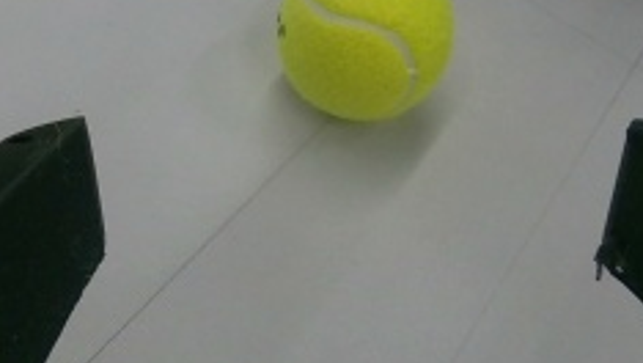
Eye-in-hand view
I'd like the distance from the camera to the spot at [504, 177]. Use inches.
approximately 10 in
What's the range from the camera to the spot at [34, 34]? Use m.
approximately 0.25 m
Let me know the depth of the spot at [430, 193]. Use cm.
approximately 24 cm
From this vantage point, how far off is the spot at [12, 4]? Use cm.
approximately 25 cm
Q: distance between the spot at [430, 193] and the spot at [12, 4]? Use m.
approximately 0.19 m
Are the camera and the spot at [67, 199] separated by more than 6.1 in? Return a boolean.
false
